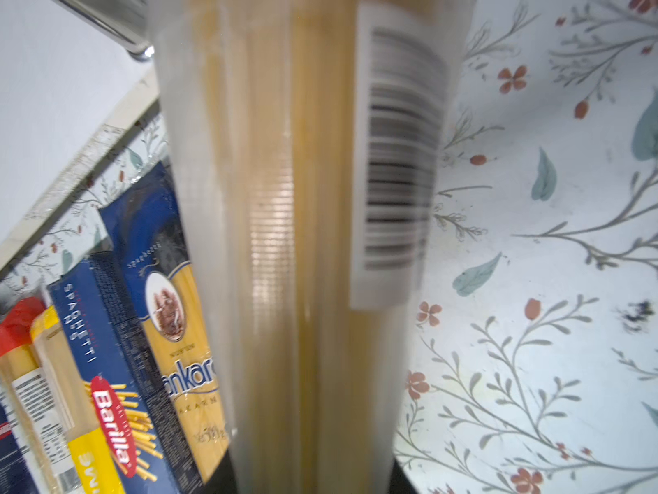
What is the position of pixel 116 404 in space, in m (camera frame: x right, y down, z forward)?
(-0.180, 0.125, 0.224)

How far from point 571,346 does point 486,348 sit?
0.131 ft

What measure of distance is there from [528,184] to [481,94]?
0.054 meters

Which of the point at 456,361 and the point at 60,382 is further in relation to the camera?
the point at 60,382

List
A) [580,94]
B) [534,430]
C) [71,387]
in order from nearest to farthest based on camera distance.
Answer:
[580,94] < [534,430] < [71,387]

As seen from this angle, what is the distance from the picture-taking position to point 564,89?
151 mm

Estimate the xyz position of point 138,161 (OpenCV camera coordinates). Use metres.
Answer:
(-0.177, -0.074, 0.243)

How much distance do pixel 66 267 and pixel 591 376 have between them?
45.4 cm

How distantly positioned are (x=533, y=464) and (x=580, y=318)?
85 mm

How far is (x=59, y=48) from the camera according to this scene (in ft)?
0.558

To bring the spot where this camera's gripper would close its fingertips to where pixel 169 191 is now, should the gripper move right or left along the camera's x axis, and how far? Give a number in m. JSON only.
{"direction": "left", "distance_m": 0.123}

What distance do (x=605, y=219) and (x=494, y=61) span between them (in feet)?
0.320

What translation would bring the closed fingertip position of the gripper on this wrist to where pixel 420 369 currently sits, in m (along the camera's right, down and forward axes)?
(0.067, 0.026, 0.091)

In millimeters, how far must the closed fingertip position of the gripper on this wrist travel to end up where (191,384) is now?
166

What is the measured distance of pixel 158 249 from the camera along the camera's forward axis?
0.695ft

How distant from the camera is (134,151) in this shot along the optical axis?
244 millimetres

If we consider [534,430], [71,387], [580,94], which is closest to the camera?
[580,94]

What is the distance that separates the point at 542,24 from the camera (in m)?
0.151

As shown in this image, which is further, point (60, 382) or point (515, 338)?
point (60, 382)

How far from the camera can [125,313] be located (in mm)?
236

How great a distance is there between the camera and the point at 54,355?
0.870ft

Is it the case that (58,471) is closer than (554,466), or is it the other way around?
(554,466)

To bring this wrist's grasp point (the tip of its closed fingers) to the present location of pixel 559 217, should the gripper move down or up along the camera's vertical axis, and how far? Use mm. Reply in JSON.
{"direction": "up", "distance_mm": 63}

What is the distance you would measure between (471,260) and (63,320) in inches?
13.19

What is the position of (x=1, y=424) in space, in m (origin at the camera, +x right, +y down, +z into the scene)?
(-0.382, 0.194, 0.298)

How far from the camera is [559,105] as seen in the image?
152mm

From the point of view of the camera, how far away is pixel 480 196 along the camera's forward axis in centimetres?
16.7
